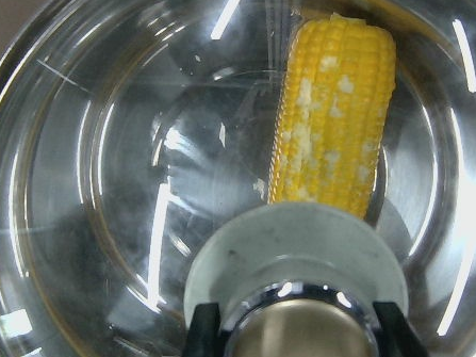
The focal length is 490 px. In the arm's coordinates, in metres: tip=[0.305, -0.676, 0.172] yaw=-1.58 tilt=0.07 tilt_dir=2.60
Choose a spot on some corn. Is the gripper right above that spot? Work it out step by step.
Corn: at (338, 87)
Where the gripper would land: (296, 333)
Error right in the picture: about 0.021 m
Error up in the picture: about 0.077 m
Picture right, in the arm's axes = (cos(yaw), sin(yaw)) = (cos(-1.58), sin(-1.58)) = (-0.009, -1.000)
Picture up, in the arm's axes = (-sin(yaw), cos(yaw)) = (1.000, -0.009)
Move = error right * picture right + error up * picture up = 0.021 * (-0.009, -1.000) + 0.077 * (1.000, -0.009) = (0.077, -0.022) m
Target = tip + move = (0.305, -0.676) + (0.077, -0.022) = (0.382, -0.698) m
Length of the move = sqrt(0.077^2 + (-0.022)^2) = 0.080 m
Lined up (within 0.02 m)? 0.080 >= 0.02, so no
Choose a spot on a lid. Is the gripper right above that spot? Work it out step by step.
Lid: at (122, 141)
Where the gripper would land: (296, 333)
Error right in the picture: about -0.089 m
Error up in the picture: about 0.049 m
Picture right, in the arm's axes = (cos(yaw), sin(yaw)) = (cos(-1.58), sin(-1.58)) = (-0.009, -1.000)
Picture up, in the arm's axes = (-sin(yaw), cos(yaw)) = (1.000, -0.009)
Move = error right * picture right + error up * picture up = -0.089 * (-0.009, -1.000) + 0.049 * (1.000, -0.009) = (0.050, 0.089) m
Target = tip + move = (0.305, -0.676) + (0.050, 0.089) = (0.355, -0.587) m
Length of the move = sqrt(0.050^2 + 0.089^2) = 0.102 m
Lined up (within 0.02 m)? 0.102 >= 0.02, so no
